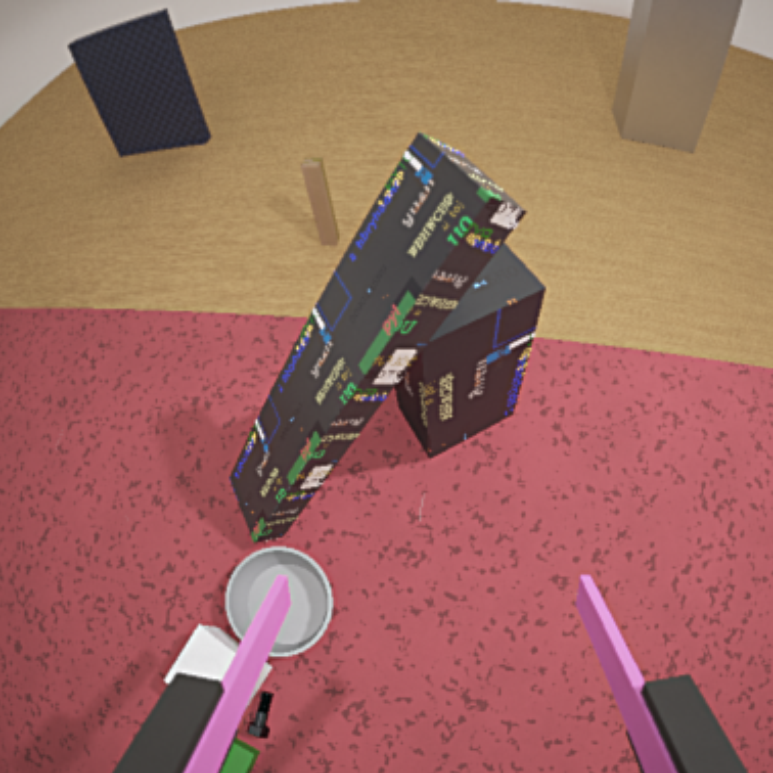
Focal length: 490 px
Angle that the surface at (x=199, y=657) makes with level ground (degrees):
0
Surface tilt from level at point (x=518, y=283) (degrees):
0
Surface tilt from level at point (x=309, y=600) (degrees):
0
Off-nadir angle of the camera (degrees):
31
